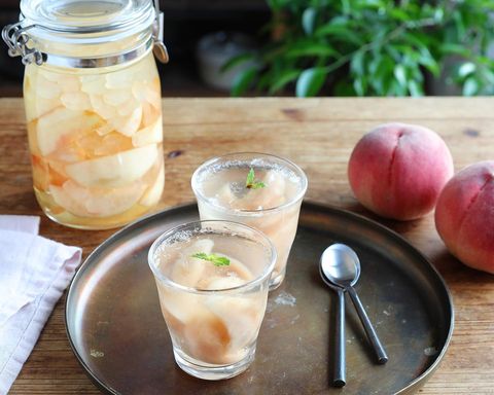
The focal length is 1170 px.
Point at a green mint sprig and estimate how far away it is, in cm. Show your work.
Position in the image: (212, 258)
Opposite edges: (193, 254), (228, 262)
Span in pixels = √((228 - 193)² + (262 - 254)²) = 36 px
True span ≈ 2.2 cm
Depth = focal length · true span / span in pixels = 1170 · 2.2 / 36 = 71.5 cm
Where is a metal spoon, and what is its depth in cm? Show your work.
Position in the image: (338, 332)
Opposite edges: (321, 256), (342, 386)
Span in pixels = √((342 - 321)² + (386 - 256)²) = 132 px
True span ≈ 8.2 cm
Depth = focal length · true span / span in pixels = 1170 · 8.2 / 132 = 72.7 cm
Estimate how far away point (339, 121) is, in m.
1.042
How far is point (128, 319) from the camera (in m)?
0.782
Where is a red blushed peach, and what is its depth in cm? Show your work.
Position in the image: (399, 170)
Opposite edges: (350, 183), (451, 157)
Span in pixels = √((451 - 350)² + (183 - 157)²) = 104 px
True span ≈ 7.8 cm
Depth = focal length · true span / span in pixels = 1170 · 7.8 / 104 = 87.8 cm
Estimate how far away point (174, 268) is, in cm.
72.7
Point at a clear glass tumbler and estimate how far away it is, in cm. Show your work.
Position in the image: (212, 293)
Opposite edges: (210, 221), (216, 378)
Span in pixels = √((216 - 210)² + (378 - 221)²) = 157 px
True span ≈ 9.6 cm
Depth = focal length · true span / span in pixels = 1170 · 9.6 / 157 = 71.5 cm
